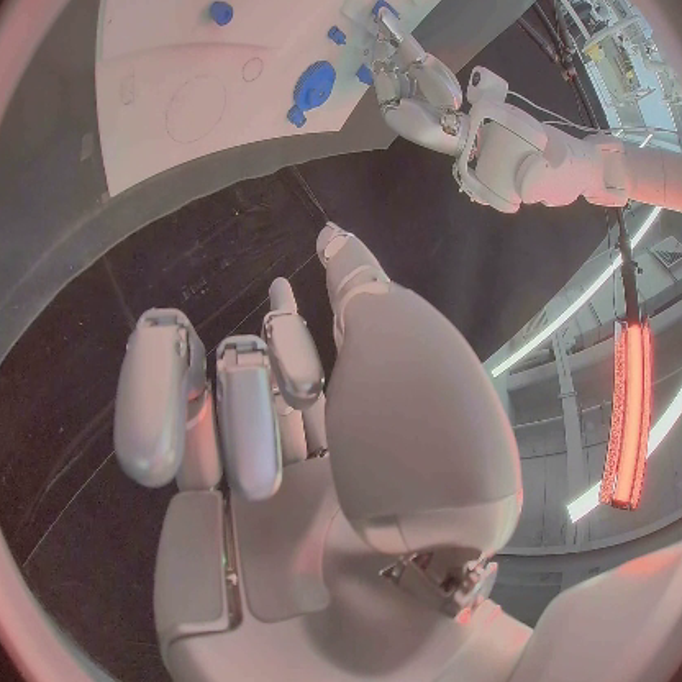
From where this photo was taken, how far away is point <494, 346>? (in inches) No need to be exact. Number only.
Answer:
42
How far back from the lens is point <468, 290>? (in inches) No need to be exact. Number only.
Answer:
39
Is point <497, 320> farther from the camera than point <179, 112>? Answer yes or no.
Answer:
Yes
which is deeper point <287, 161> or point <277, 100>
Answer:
point <287, 161>
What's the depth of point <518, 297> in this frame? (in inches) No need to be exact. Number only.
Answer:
37
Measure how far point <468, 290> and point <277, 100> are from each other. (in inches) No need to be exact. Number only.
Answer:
41
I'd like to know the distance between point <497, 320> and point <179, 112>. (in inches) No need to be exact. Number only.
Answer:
52
